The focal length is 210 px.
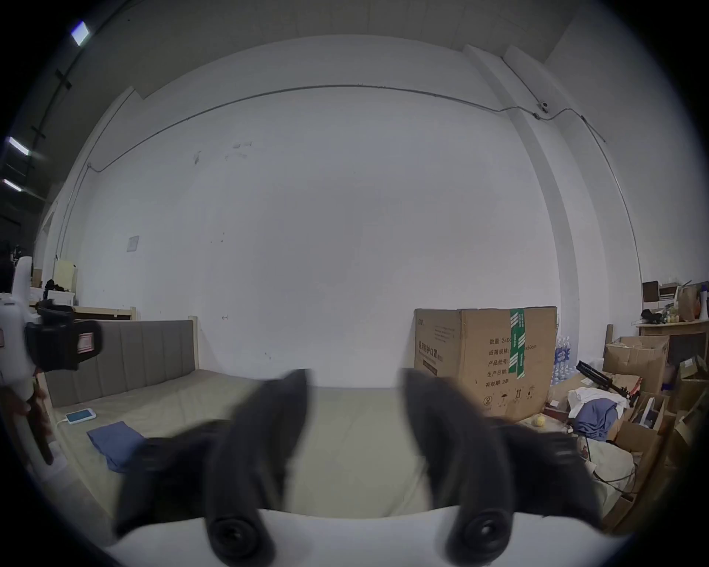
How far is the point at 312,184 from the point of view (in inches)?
54.15

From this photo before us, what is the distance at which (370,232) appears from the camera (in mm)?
1328

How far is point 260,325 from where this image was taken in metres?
1.252

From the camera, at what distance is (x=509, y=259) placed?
1.301 meters

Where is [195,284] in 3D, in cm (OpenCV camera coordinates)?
(-118.5, 0.1, 128.2)

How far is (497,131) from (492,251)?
1.456m

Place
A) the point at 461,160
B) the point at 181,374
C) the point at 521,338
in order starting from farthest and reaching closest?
the point at 461,160 > the point at 181,374 > the point at 521,338

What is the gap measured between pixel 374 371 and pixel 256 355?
765mm

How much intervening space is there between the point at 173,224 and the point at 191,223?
25.1cm

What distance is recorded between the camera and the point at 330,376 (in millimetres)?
1211

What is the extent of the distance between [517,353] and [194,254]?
205.3 cm

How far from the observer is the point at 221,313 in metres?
1.258

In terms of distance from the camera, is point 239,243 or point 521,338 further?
point 239,243

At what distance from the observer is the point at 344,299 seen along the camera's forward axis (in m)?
1.276

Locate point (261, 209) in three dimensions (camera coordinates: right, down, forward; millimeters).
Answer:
(-666, -531, 1353)

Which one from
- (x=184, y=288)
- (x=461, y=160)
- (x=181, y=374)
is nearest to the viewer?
(x=181, y=374)

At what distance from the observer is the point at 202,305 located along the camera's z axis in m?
1.263

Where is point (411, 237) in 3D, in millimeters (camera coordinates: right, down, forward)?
(378, -304, 1324)

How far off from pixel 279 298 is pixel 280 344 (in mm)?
295

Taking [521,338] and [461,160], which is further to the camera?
[461,160]

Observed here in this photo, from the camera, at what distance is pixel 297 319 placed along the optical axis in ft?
4.129

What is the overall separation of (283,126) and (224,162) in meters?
0.609
